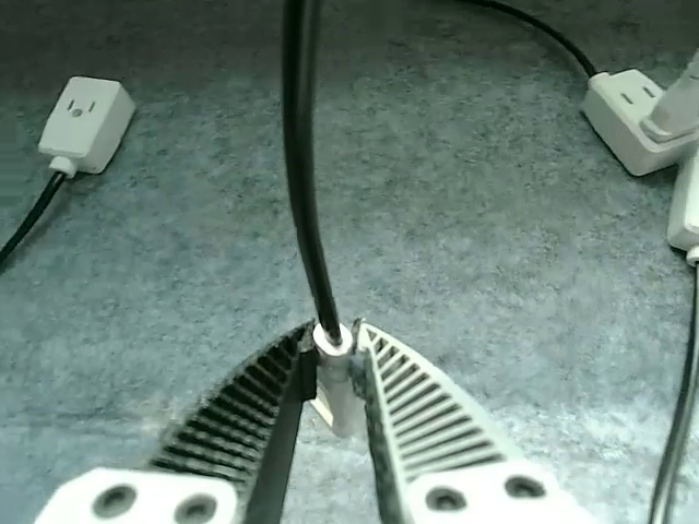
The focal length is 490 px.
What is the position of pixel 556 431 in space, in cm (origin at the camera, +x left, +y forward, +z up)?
(-7.7, 18.5, -6.3)

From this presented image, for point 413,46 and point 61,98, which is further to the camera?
point 413,46

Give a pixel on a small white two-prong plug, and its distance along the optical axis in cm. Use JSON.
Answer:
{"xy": [336, 394], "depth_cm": 12.5}

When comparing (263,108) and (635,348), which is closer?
(635,348)

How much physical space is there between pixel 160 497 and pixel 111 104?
0.237 meters

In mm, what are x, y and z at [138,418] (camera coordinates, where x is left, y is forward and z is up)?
(85, 197, -62)

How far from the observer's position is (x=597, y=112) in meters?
0.244

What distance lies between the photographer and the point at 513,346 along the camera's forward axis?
20.1 cm

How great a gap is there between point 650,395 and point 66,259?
25.9cm

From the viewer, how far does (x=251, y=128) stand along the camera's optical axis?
26.5cm

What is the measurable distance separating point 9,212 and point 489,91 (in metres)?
0.257

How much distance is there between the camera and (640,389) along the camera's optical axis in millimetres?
190

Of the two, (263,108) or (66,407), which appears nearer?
(66,407)

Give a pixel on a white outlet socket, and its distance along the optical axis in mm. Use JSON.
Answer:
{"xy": [89, 122], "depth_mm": 248}

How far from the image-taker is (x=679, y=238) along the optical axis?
0.689 ft

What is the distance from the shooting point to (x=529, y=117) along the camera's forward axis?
257 millimetres

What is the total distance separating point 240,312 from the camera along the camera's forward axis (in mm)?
216

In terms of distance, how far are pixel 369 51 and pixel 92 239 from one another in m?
0.181

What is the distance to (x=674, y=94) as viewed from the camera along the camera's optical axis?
20.7 cm
